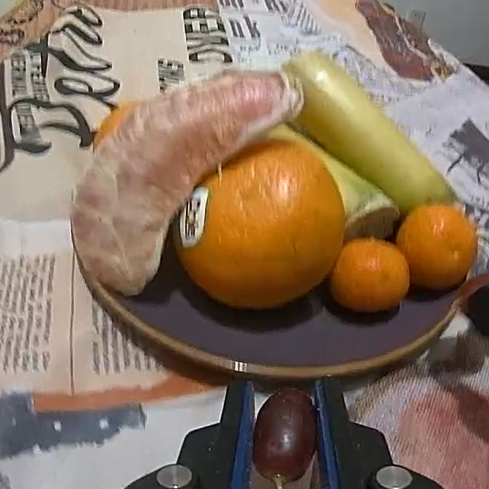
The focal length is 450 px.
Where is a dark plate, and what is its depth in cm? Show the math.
Position in the image: (286, 335)
Opposite edges: (95, 296), (429, 343)
Size in the image = sqrt((429 - 95)^2 + (343 - 296)^2) = 337 px
True size ≈ 13.0 cm
Depth = focal length * true size / size in the image = 450 * 13.0 / 337 = 17.4 cm
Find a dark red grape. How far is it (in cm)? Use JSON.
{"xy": [284, 436], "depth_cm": 11.4}
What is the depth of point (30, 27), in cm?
41.8
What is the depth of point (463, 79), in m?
0.428
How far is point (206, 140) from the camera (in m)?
0.147
